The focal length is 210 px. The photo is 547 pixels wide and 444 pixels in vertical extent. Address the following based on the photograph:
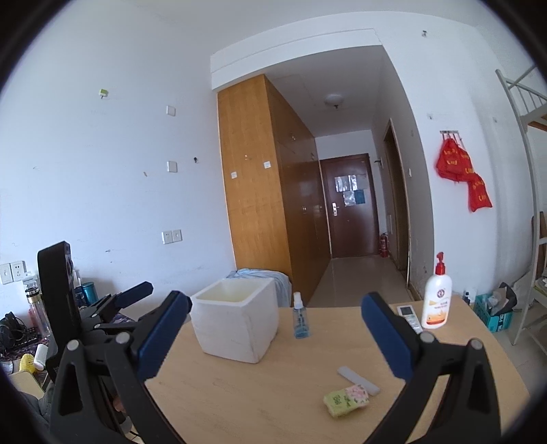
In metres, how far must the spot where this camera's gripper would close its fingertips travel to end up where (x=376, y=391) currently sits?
0.330

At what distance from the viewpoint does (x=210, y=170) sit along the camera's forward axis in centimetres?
184.2

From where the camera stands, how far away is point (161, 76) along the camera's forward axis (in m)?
1.200

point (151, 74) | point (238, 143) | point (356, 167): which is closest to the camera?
point (151, 74)

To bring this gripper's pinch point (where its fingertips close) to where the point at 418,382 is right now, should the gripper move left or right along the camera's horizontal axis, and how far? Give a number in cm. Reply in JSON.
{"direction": "right", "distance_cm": 4.6}

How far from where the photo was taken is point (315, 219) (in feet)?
10.023

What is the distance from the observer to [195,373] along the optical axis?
0.383 m

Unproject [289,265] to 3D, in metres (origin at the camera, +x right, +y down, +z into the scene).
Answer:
(0.135, 0.301, 1.896)

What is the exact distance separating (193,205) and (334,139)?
11.144ft

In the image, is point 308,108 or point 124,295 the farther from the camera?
point 308,108

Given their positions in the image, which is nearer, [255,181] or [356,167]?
[255,181]

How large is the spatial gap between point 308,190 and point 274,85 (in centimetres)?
148.6

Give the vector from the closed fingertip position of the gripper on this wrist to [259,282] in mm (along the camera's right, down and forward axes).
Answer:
(-42, 100, 432)

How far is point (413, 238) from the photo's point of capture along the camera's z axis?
1890mm

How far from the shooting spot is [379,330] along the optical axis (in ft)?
0.272

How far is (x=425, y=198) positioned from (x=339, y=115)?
2.250 m

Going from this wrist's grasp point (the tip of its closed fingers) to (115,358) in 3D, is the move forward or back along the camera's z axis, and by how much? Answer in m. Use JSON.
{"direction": "back", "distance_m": 0.080}

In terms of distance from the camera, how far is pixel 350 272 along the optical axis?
3.136 meters

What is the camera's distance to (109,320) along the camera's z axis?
160mm

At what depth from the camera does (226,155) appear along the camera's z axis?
6.488 feet

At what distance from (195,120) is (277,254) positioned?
1.479 m

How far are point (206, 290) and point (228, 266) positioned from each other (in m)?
1.491

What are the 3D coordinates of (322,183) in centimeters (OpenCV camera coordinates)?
(97.2, -99.4, 407.6)

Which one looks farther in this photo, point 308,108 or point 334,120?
point 334,120

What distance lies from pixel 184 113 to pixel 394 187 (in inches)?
108.47

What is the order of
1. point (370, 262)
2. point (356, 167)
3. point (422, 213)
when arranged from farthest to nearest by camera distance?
1. point (356, 167)
2. point (370, 262)
3. point (422, 213)

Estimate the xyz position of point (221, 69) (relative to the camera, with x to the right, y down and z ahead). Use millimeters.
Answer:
(-586, -1815, 1762)
